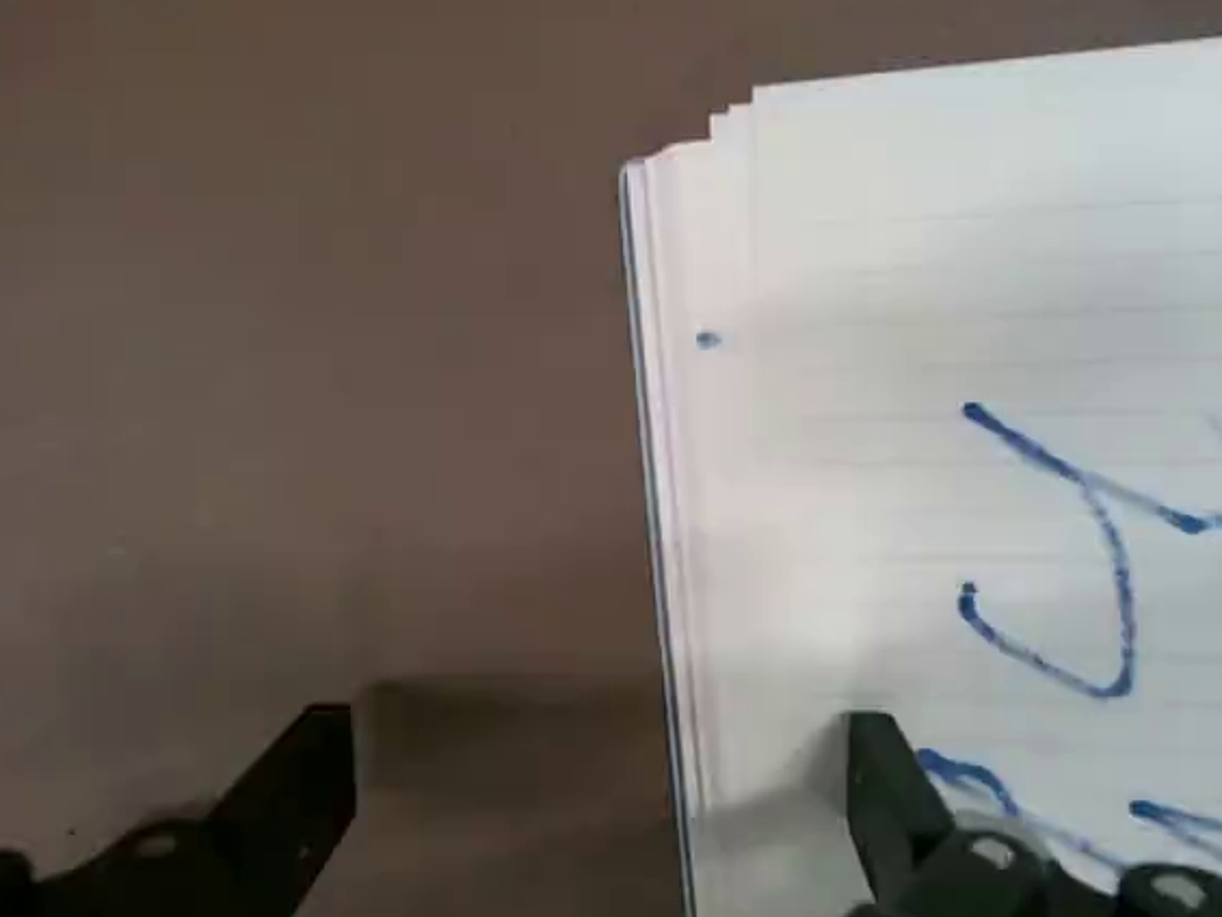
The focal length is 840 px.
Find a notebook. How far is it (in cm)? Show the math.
Location: (987, 334)
Endpoints: (978, 65), (981, 811)
Apparent span = sqrt((981 - 978)**2 + (811 - 65)**2) = 746 px
True span ~ 12.4 cm
Depth = focal length * true span / apparent span = 840 * 12.4 / 746 = 14.0 cm
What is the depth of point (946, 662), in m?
0.14
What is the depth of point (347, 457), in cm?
15.3
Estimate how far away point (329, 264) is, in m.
0.15
